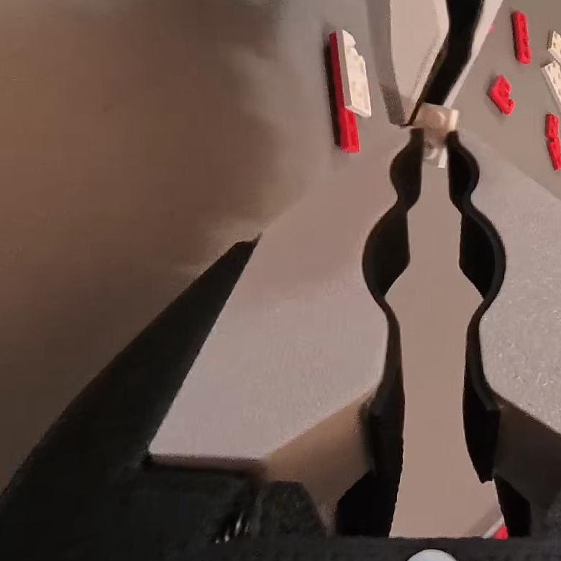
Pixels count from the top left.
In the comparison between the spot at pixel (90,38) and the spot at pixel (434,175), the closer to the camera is the spot at pixel (90,38).
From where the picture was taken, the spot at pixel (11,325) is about 165 mm away.
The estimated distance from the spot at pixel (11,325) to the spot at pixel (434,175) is 163 mm.
